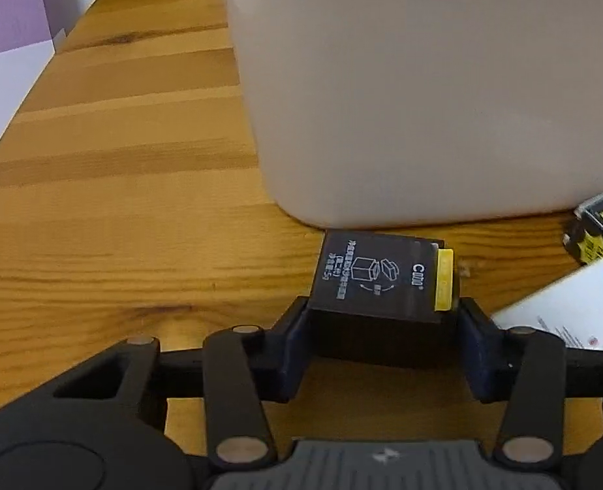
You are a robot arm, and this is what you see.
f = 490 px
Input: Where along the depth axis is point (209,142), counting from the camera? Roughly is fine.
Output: about 244 mm
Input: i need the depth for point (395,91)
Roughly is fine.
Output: about 132 mm
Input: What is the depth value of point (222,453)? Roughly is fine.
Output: about 66 mm
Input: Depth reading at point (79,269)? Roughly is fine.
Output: about 199 mm
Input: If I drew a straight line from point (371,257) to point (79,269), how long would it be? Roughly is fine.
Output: about 132 mm
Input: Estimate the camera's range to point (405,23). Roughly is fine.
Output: about 113 mm
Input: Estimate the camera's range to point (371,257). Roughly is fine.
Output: about 143 mm
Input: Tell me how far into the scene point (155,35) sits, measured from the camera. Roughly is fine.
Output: about 329 mm
